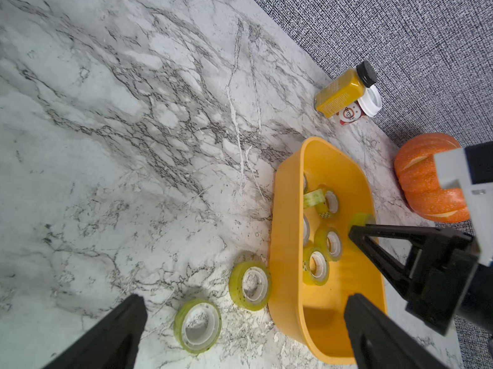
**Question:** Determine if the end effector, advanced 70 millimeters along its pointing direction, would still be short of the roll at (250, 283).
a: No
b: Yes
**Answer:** b

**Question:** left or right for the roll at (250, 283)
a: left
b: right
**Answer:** b

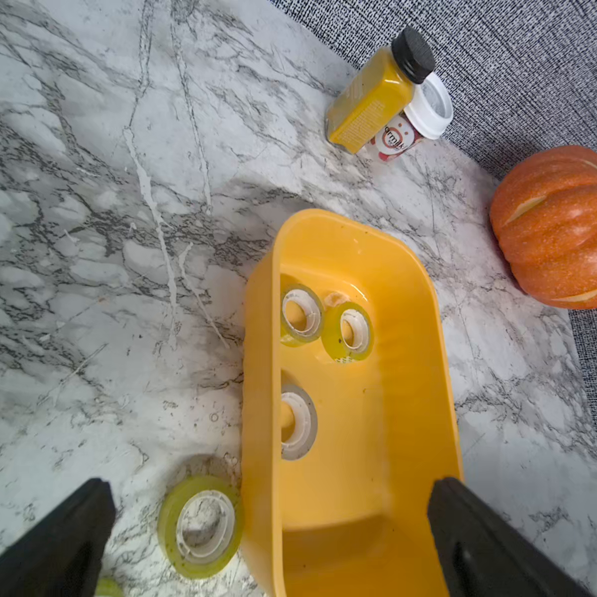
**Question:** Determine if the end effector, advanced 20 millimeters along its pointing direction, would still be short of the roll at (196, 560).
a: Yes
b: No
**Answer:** a

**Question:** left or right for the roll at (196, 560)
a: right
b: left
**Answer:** b

